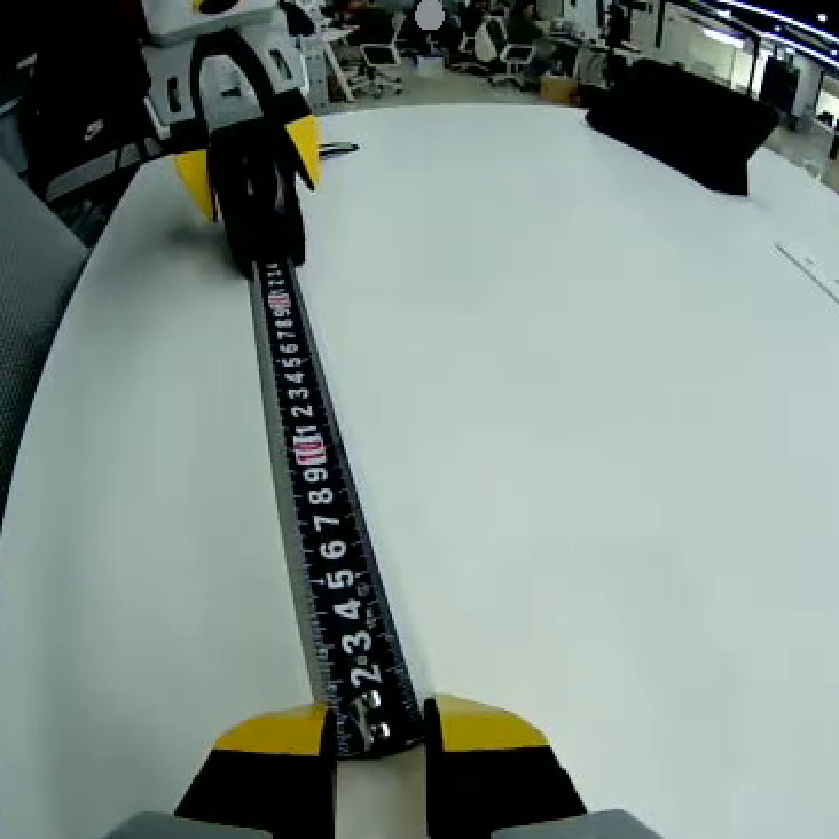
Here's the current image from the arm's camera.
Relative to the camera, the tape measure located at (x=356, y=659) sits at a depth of 12 cm.
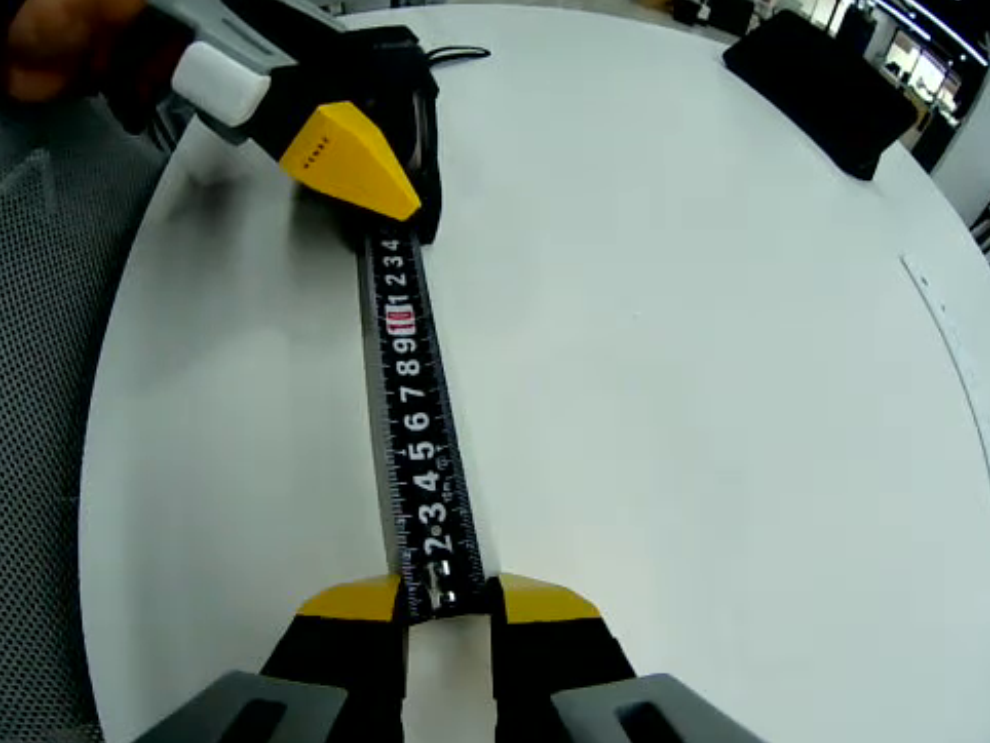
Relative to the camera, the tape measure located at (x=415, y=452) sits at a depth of 13 cm.
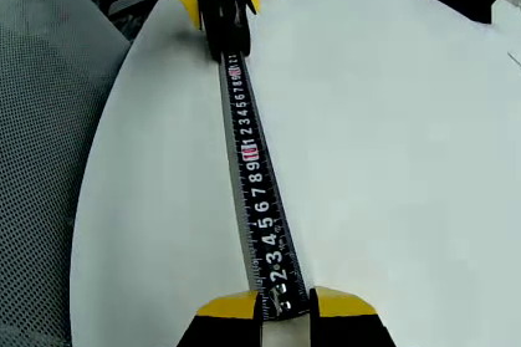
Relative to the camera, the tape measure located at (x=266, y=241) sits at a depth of 13 cm.
